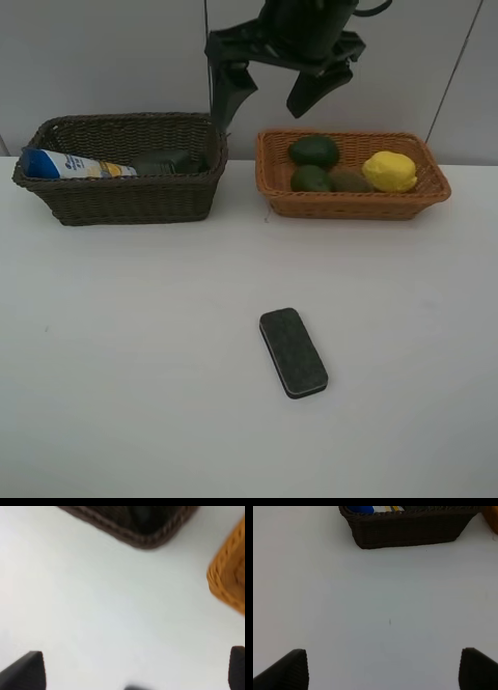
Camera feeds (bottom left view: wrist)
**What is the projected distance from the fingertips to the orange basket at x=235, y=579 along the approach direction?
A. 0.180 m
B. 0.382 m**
A

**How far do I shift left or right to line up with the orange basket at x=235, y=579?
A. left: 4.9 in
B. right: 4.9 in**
B

